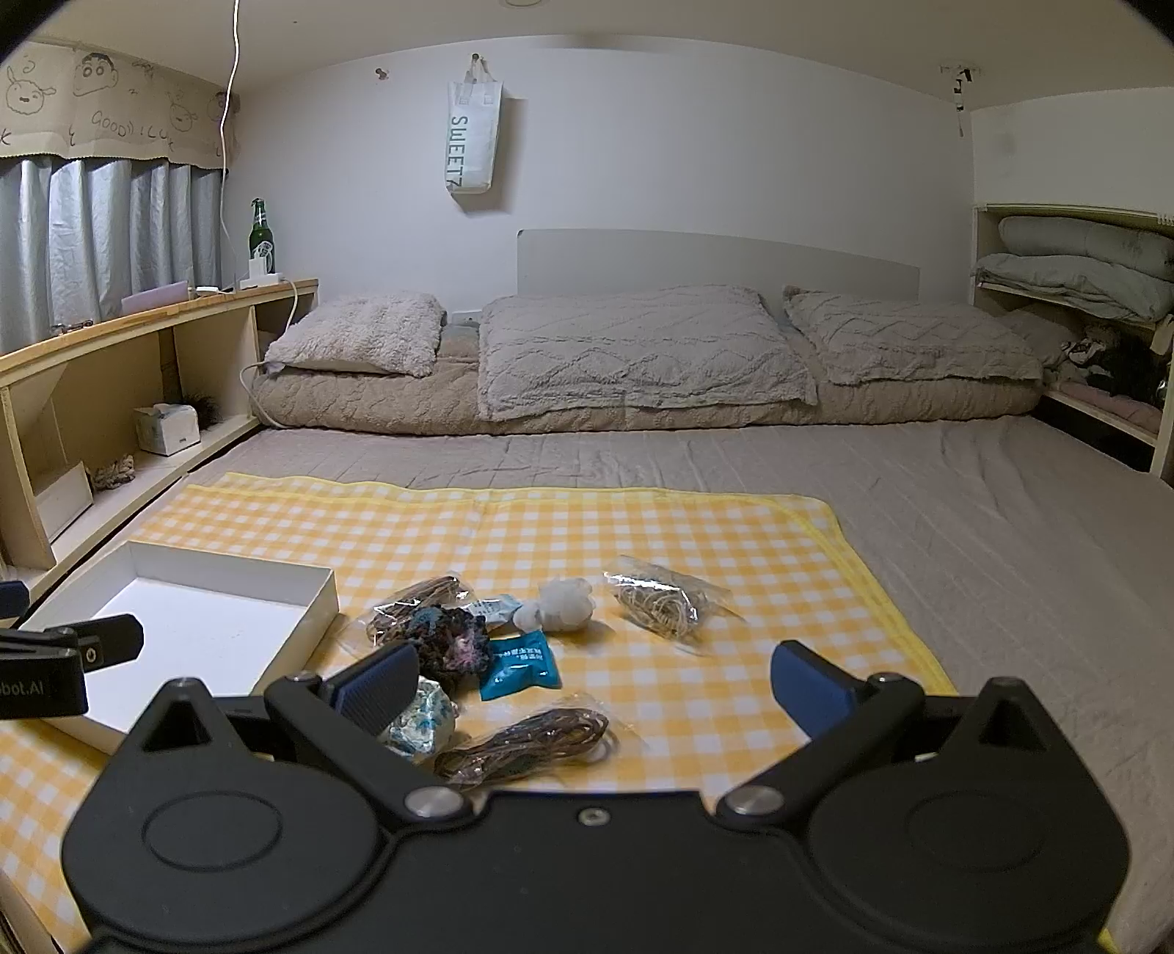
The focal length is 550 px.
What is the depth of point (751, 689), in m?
0.421
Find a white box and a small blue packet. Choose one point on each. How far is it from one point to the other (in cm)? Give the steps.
White box: at (234, 624), depth ≈ 46.0 cm
Small blue packet: at (519, 660), depth ≈ 43.5 cm
Offset in the image plane ≈ 31.0 cm
Depth offset = 46.0 − 43.5 = 2.5 cm
Distance = √(offset in the image plane² + depth offset²) = √(31.0² + 2.5²) = 31.1 cm
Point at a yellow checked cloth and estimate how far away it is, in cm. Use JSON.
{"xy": [706, 720], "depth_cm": 39.1}
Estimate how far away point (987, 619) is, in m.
0.478
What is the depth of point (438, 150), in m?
1.133
